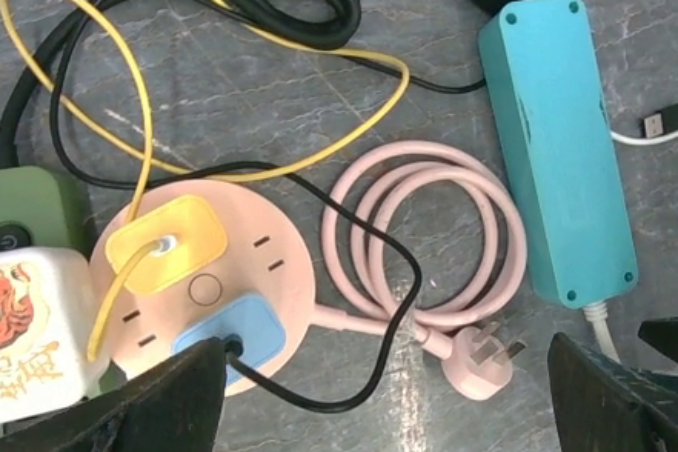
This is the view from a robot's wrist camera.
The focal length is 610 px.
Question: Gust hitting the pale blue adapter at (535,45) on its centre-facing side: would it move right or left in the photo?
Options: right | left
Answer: right

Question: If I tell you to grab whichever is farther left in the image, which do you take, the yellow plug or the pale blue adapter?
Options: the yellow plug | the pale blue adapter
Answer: the yellow plug

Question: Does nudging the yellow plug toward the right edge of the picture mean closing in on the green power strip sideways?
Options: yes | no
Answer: no

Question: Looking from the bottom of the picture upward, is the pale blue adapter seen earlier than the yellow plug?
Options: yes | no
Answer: no

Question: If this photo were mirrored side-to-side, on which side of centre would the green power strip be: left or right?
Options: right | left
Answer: right

